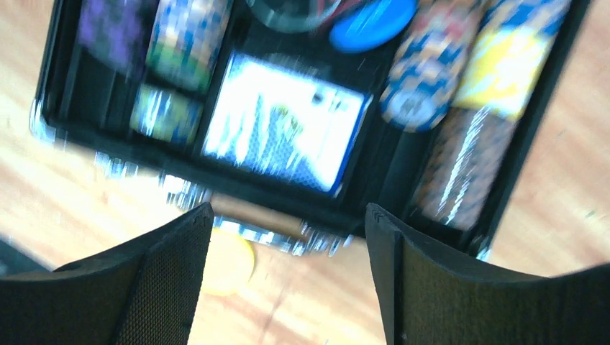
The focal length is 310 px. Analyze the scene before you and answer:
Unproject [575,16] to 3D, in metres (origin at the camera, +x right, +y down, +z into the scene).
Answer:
(0.156, -0.088, 0.176)

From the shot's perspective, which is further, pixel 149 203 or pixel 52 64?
pixel 149 203

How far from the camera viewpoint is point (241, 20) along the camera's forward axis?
193 millimetres

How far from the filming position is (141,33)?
0.181 meters

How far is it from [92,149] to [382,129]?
18.7 centimetres

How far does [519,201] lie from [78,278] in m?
0.267

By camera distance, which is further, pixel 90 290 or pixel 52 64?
pixel 52 64

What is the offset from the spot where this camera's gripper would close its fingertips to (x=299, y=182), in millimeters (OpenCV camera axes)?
(4, -12, 50)

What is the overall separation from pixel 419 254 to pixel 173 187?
0.523 feet

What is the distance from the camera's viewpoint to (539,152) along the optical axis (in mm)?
224

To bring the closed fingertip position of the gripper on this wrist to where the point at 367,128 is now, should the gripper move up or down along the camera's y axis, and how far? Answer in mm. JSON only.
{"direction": "up", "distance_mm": 46}

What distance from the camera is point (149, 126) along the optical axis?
0.580ft

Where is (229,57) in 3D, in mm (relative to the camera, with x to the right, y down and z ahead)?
(-45, -71, 193)

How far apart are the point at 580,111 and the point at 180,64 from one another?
0.275m

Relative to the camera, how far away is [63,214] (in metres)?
0.235

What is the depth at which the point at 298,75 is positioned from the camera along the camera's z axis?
0.193 metres

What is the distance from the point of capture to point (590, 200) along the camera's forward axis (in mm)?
228

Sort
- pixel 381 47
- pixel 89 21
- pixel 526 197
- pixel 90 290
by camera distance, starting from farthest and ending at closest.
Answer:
pixel 526 197 > pixel 381 47 > pixel 89 21 > pixel 90 290

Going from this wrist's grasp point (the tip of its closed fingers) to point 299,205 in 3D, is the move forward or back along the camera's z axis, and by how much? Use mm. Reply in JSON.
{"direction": "forward", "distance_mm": 42}

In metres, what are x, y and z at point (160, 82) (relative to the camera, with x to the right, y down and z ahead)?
(-0.093, -0.058, 0.202)

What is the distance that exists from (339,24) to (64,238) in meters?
0.255

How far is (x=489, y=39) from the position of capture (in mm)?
176

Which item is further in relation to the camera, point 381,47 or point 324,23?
point 381,47

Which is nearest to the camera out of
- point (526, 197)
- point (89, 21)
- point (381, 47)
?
point (89, 21)

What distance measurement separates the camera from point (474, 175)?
0.180m

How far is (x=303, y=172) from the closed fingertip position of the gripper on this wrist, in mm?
53

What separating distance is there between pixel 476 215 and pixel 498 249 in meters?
0.074
